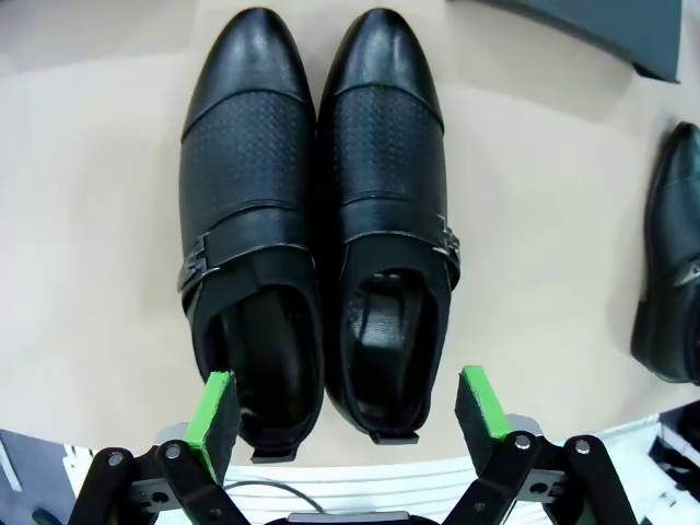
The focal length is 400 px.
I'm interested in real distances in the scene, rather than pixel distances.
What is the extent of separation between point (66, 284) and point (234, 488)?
353mm

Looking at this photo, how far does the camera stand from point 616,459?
535 mm

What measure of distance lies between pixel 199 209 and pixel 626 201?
37.2 cm

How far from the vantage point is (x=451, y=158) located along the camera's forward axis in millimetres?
281

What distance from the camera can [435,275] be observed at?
199mm

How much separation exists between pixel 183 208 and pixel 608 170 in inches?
14.04

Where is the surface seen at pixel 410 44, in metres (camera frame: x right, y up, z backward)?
(0.039, 0.143, -0.224)

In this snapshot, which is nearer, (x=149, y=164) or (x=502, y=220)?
(x=149, y=164)

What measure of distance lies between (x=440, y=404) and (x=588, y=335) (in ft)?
0.552

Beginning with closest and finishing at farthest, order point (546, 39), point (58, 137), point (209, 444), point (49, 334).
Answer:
point (209, 444) < point (58, 137) < point (49, 334) < point (546, 39)

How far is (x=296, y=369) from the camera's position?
20.4 centimetres

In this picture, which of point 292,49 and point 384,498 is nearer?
point 292,49

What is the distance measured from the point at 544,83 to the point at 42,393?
50.7 centimetres

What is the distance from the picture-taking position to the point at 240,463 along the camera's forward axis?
30.0 centimetres

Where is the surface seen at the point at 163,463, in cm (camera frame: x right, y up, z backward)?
(-4.9, -5.2, -8.9)

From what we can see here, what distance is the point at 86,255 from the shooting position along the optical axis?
0.248 metres

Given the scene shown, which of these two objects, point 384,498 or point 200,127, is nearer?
point 200,127

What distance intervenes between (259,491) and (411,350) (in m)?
0.383

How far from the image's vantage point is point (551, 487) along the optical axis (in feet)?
0.294

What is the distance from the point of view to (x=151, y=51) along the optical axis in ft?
0.745

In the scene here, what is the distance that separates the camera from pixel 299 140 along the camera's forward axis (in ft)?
0.688

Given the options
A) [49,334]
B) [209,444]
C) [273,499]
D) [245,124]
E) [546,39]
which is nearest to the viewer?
[209,444]

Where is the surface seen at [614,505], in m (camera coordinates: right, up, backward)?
(0.065, -0.058, -0.068)
